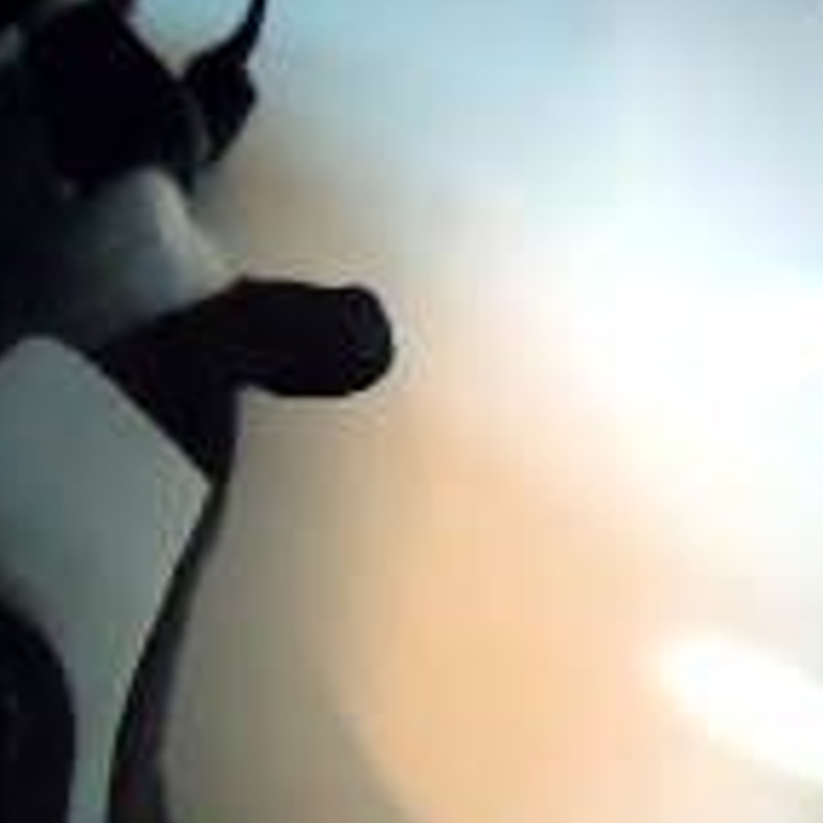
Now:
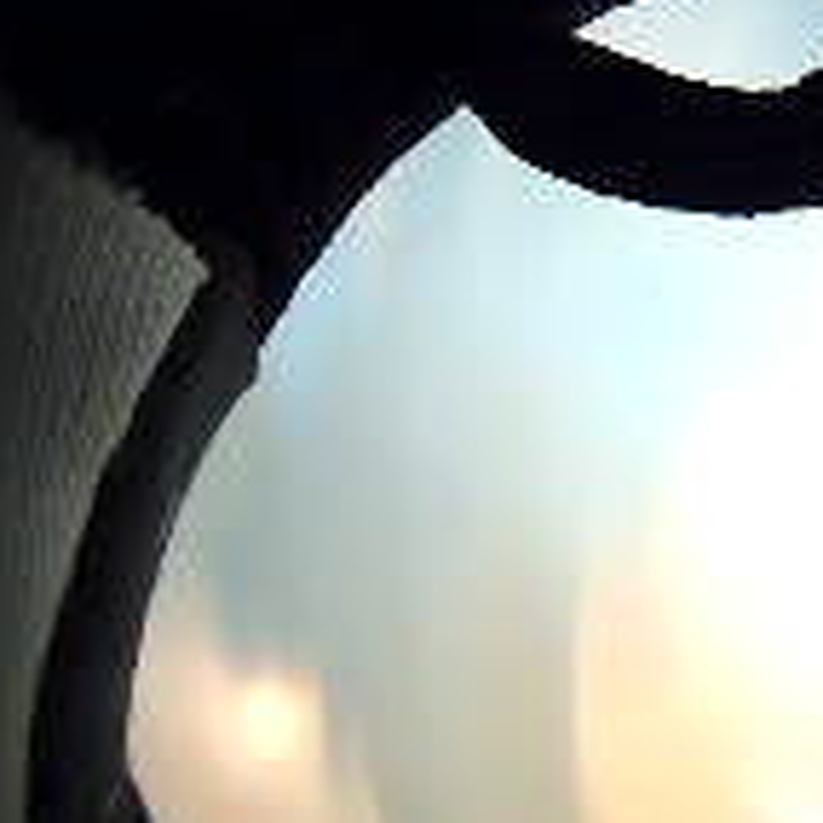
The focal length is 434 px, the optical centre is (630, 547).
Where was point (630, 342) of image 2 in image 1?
out of view
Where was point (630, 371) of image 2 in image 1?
out of view
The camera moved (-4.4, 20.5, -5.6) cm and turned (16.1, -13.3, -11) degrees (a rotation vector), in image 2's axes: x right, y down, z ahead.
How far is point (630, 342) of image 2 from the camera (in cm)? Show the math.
Same point in image 1: out of view, so can't triangulate
Depth ≈ 13.5 cm
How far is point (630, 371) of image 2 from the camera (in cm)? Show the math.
Same point in image 1: out of view, so can't triangulate
Depth ≈ 13.6 cm
